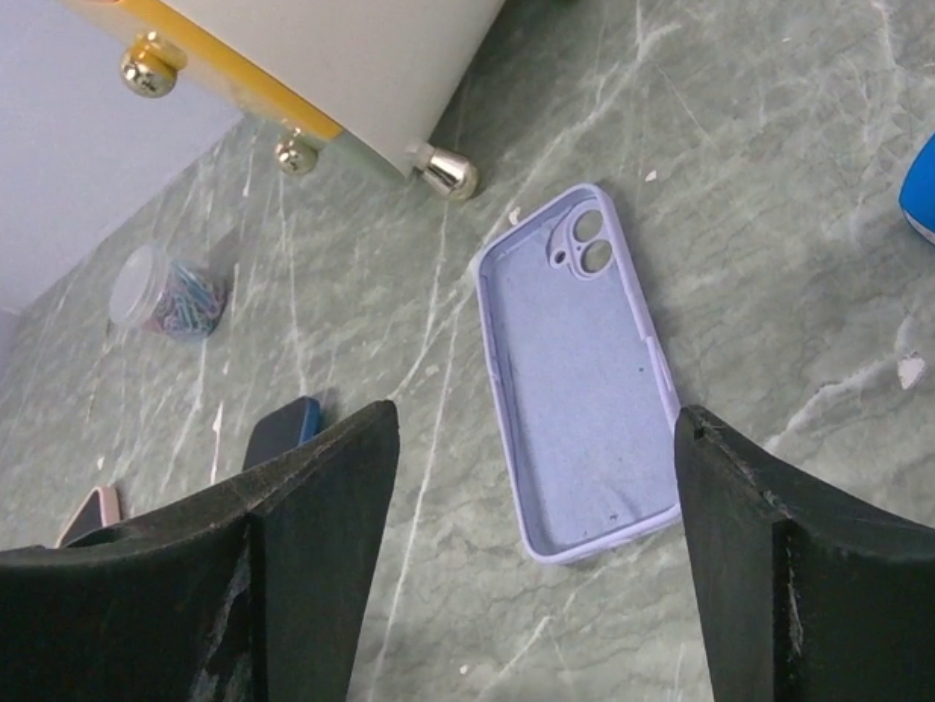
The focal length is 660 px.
how far do I still have to push forward to be even with the empty case @ (575,338)
In inches, please.
3.8 inches
Compute the lateral displacement of the empty case @ (575,338) from the center of the fingertips. In inches, please.
0.4 inches to the right
